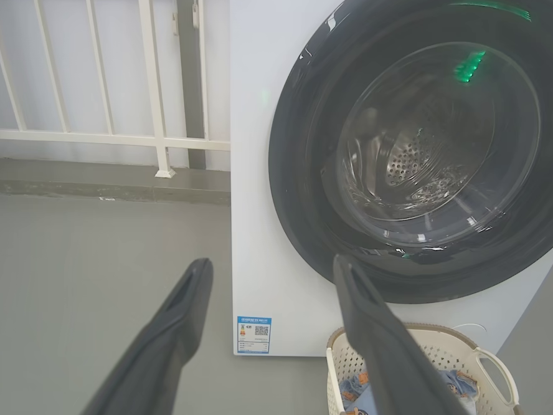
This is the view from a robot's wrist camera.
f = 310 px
What depth does the camera see the basket at? Answer: 57.3 centimetres
What distance is there between the blue label sticker @ (x=253, y=326) and the washing machine @ (x=433, y=105)? Answer: 47.6 centimetres
How wide is the blue label sticker @ (x=253, y=326), for grasping purposes? Answer: 6.2 centimetres
